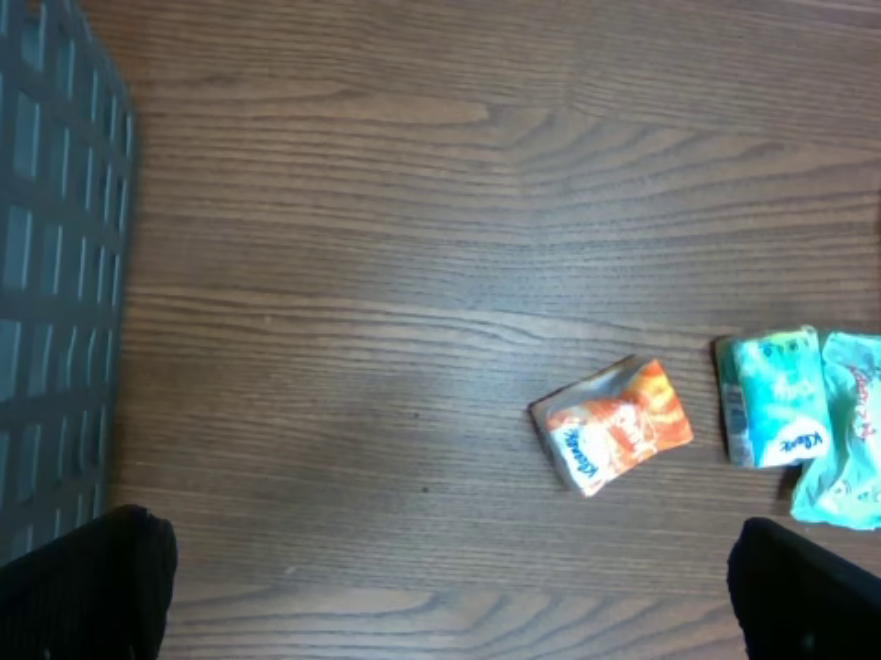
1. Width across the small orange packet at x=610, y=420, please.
7.6 centimetres
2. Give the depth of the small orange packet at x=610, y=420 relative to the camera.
31.7 centimetres
